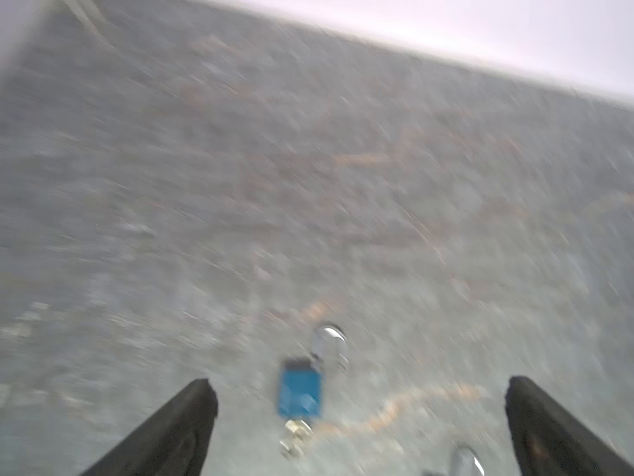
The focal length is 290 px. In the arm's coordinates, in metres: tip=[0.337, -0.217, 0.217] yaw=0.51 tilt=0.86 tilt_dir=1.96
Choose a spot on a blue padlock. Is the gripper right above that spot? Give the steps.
Blue padlock: at (300, 392)
Where the gripper would land: (321, 372)
Gap right in the picture ≈ -0.018 m
Gap up in the picture ≈ -0.014 m
Picture right, in the arm's axes = (cos(yaw), sin(yaw)) = (cos(0.51), sin(0.51)) = (0.873, 0.488)
Picture up, in the arm's axes = (-sin(yaw), cos(yaw)) = (-0.488, 0.873)
Move = gap right × picture right + gap up × picture up = -0.018 × (0.873, 0.488) + (-0.014) × (-0.488, 0.873) = (-0.009, -0.021) m
New position = tip + move = (0.337, -0.217) + (-0.009, -0.021) = (0.328, -0.238) m
Length of the move = √((-0.009)² + (-0.021)²) = 0.023 m
Lined up (within 0.02 m)? 0.023 ≥ 0.02, so no
